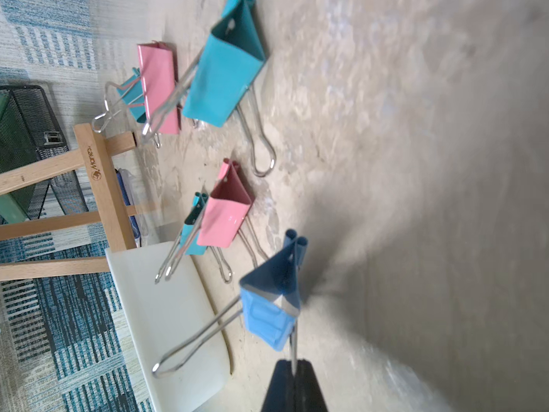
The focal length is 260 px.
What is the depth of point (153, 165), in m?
0.302
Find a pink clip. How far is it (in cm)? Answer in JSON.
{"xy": [229, 201], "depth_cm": 12.7}
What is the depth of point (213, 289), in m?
0.232
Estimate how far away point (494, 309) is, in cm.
6.0
